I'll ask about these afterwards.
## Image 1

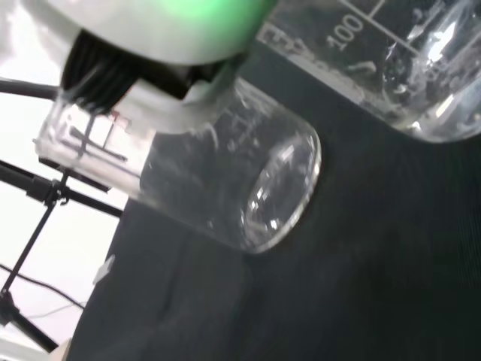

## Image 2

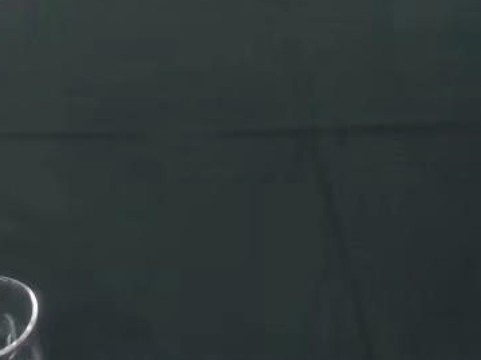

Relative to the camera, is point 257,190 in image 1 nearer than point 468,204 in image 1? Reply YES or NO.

NO

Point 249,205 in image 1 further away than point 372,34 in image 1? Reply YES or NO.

YES

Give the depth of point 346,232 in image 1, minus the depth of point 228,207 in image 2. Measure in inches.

-22.5 inches

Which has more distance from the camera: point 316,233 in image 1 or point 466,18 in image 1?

point 316,233 in image 1

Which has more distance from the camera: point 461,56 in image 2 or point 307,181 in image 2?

point 461,56 in image 2

